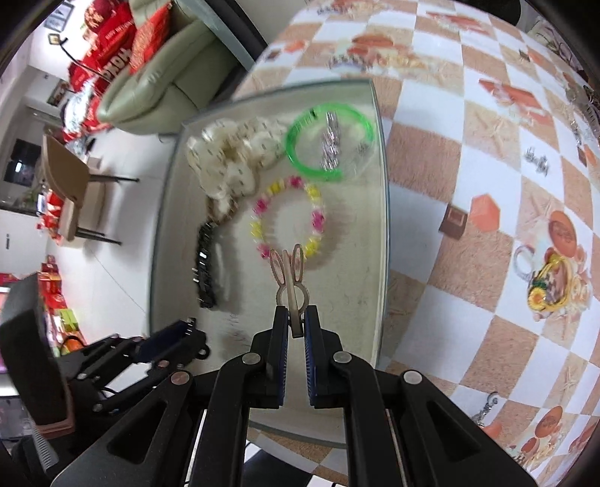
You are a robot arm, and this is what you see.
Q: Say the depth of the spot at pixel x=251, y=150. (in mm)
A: Approximately 180 millimetres.
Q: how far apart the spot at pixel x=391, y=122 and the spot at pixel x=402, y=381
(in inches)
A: I get 7.9 inches.
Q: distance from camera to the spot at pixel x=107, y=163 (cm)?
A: 159.5 centimetres.
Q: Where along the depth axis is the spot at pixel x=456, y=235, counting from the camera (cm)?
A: I'd estimate 14.4 centimetres.
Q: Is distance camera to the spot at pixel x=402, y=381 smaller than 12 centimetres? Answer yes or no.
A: Yes
